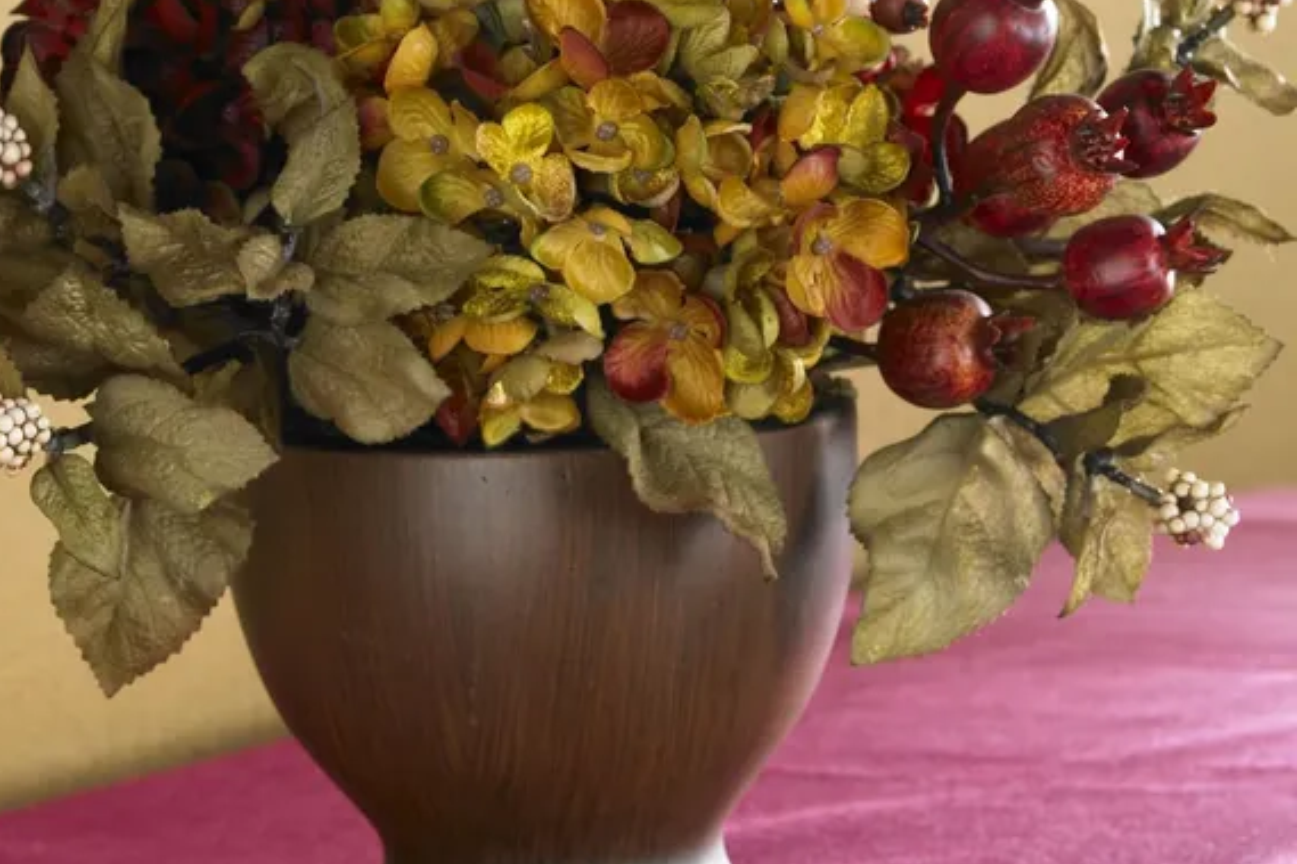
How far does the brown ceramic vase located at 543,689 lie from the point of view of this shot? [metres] 1.028 metres
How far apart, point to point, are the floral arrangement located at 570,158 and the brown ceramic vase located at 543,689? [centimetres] 14.4 centimetres
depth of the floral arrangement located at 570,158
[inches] 38.8 inches
